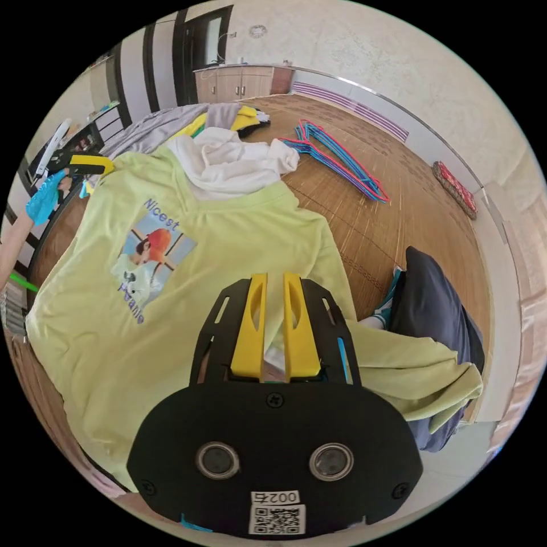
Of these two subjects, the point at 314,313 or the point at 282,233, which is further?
the point at 282,233

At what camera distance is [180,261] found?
244 mm

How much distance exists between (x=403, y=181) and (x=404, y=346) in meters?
0.86

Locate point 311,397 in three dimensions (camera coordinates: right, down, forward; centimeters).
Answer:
(1.3, 4.2, 4.5)

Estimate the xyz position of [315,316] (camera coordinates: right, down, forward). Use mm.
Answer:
(22, 22, 81)

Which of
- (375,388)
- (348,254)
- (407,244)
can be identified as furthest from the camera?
(407,244)

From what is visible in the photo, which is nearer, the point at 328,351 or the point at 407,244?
the point at 328,351

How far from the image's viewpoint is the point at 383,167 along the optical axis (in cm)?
55.6

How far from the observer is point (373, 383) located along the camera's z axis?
0.448ft

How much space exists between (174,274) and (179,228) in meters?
0.09

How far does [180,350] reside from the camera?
18.7 centimetres

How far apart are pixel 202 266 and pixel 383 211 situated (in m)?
0.53

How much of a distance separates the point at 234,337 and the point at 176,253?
242mm

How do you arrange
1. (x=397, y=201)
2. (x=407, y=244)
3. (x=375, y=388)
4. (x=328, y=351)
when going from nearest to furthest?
(x=328, y=351)
(x=375, y=388)
(x=407, y=244)
(x=397, y=201)

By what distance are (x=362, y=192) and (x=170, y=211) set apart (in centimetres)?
52.5

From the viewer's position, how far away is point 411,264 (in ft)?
0.75

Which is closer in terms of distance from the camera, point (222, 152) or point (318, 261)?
point (318, 261)

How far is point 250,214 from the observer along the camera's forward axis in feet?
0.91

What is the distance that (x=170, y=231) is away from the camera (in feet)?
0.82

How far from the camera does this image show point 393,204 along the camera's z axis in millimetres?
442

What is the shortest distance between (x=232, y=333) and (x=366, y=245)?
372mm

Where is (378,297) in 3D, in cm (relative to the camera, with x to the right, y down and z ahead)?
(22.3, 4.6, 29.8)

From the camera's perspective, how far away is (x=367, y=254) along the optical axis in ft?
1.09
